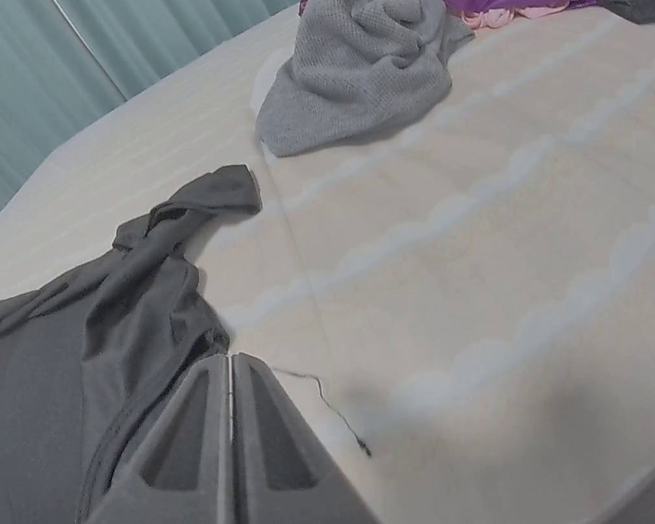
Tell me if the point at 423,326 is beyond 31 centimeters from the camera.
nope
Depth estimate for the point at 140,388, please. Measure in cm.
16.4 centimeters
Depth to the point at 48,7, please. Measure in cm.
81.7 centimeters
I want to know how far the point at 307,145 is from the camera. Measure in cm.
26.4 centimeters
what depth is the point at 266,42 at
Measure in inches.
25.1 inches
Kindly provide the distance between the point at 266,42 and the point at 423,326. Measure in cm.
72.3 centimeters
